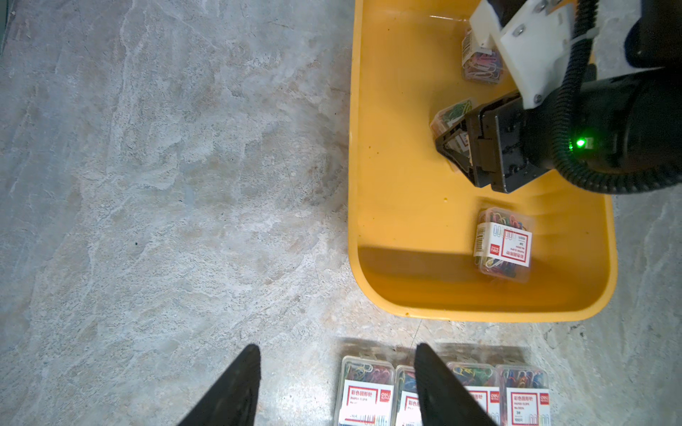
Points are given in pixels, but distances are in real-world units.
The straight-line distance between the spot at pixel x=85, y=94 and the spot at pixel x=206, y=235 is eight inches.
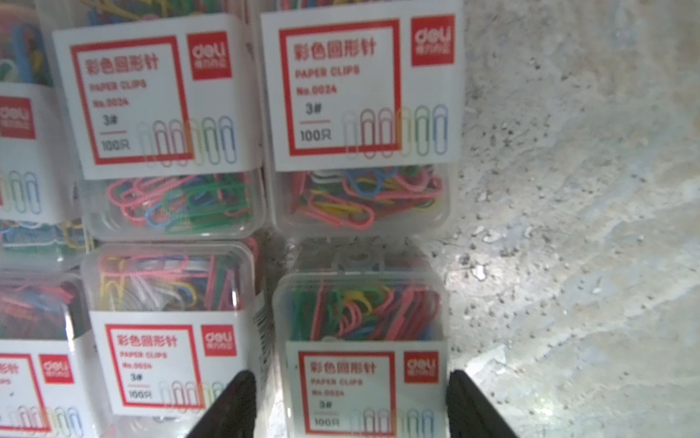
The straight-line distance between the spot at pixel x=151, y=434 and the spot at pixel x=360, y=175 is four inches.
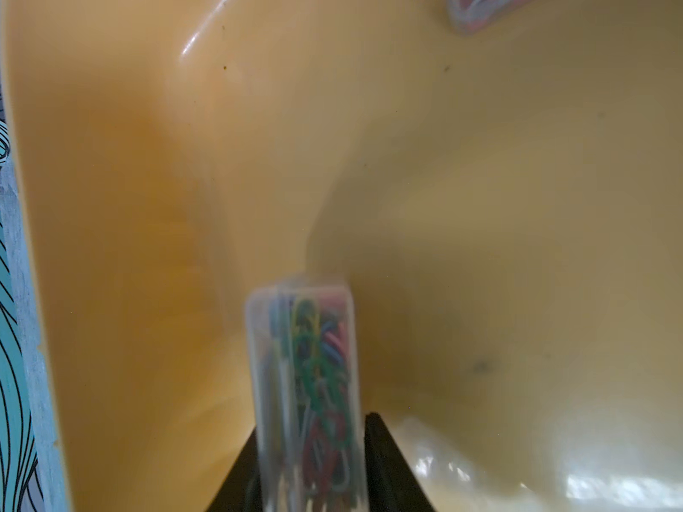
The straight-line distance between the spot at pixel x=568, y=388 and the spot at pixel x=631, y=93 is three inches.
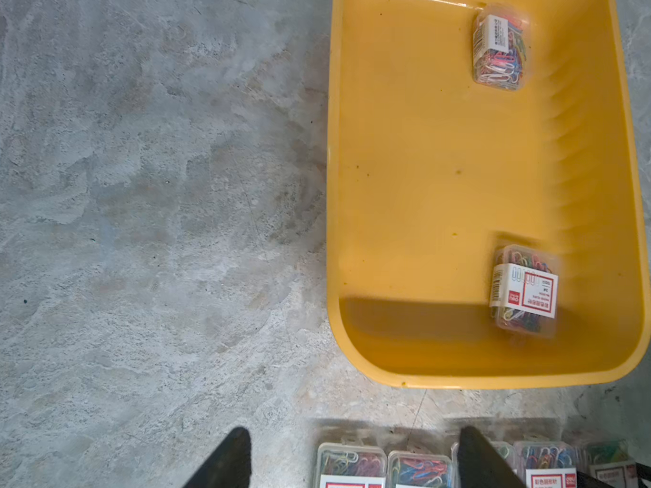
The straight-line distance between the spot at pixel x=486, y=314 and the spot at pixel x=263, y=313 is eight inches.
